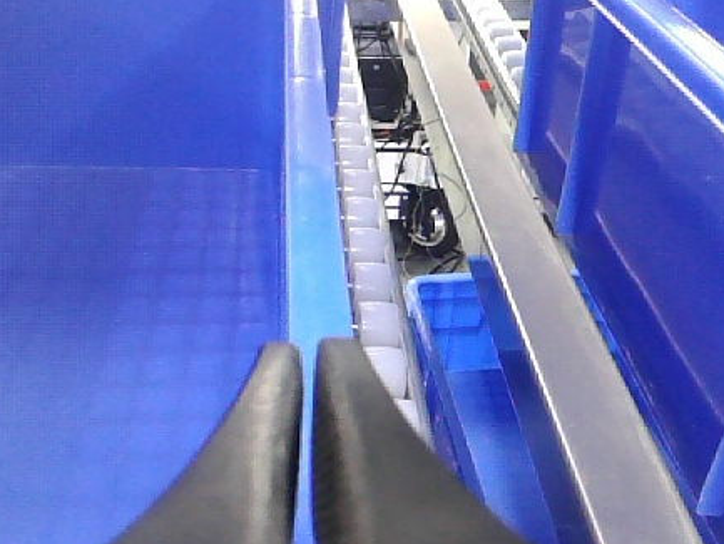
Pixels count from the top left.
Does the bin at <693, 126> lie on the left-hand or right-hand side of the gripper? The answer is right.
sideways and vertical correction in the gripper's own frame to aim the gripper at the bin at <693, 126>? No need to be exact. The gripper should go 16 centimetres right and 3 centimetres down.
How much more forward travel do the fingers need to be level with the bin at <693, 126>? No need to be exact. It's 23 centimetres.
